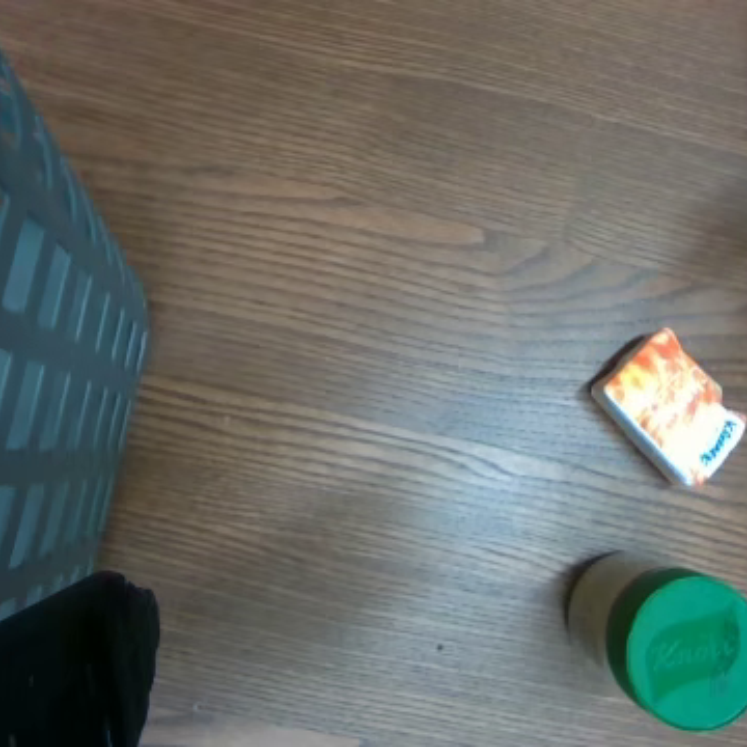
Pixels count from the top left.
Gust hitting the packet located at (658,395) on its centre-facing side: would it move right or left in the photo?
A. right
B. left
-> A
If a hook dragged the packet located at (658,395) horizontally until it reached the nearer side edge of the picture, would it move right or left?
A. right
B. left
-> A
